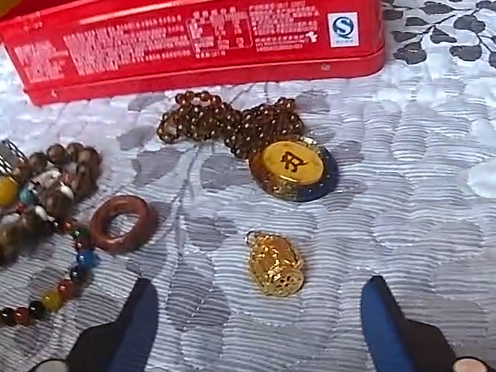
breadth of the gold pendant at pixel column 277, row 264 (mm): 20
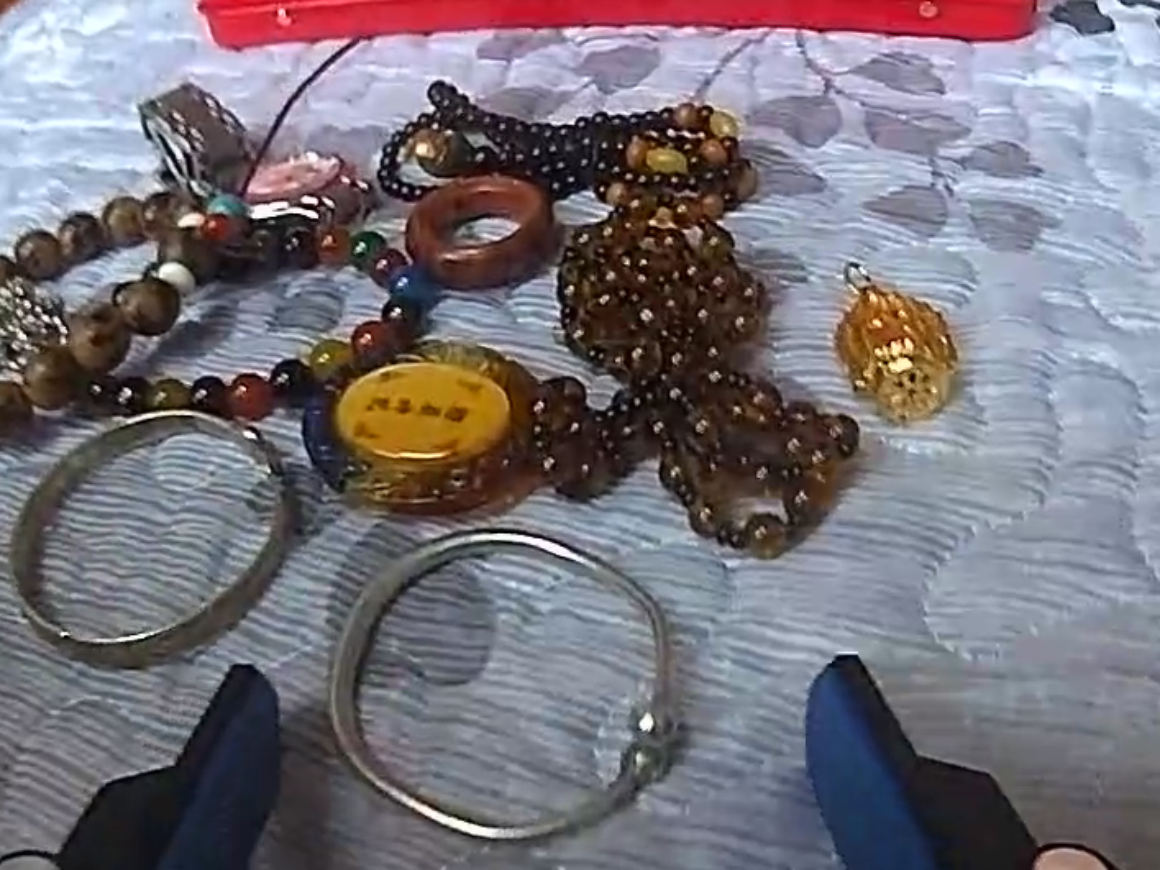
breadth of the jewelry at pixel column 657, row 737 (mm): 45
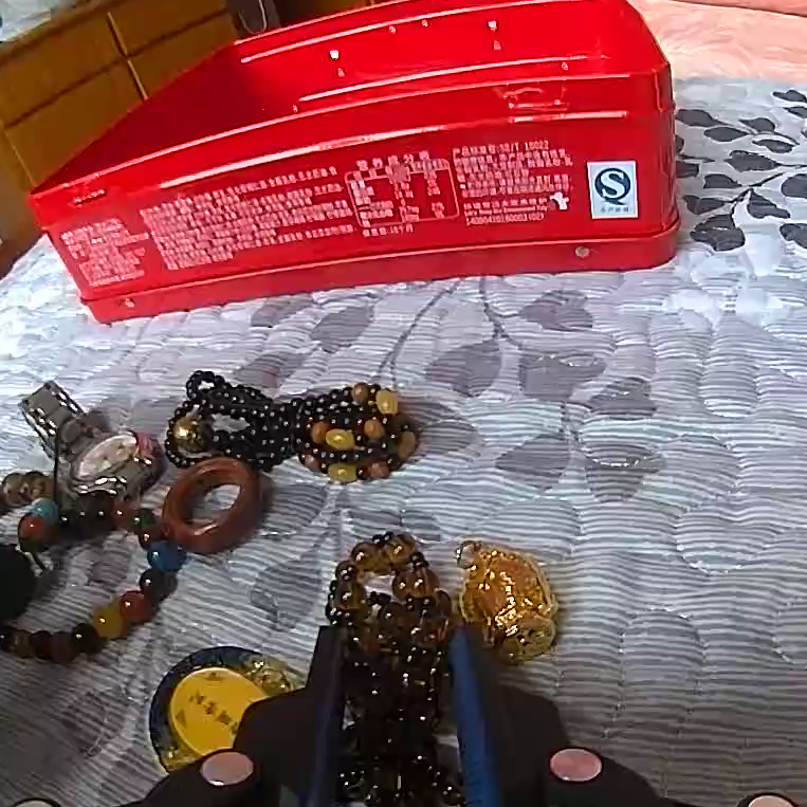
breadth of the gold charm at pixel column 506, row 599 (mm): 20
